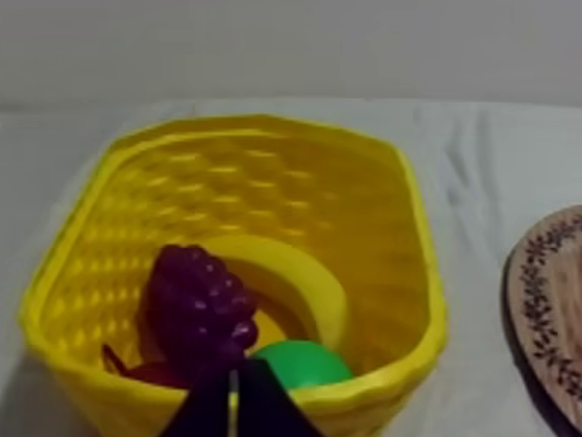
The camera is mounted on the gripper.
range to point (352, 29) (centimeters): 65
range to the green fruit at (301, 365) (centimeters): 29
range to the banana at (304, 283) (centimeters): 37
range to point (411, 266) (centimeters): 32
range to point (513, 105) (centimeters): 70
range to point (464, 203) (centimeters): 52
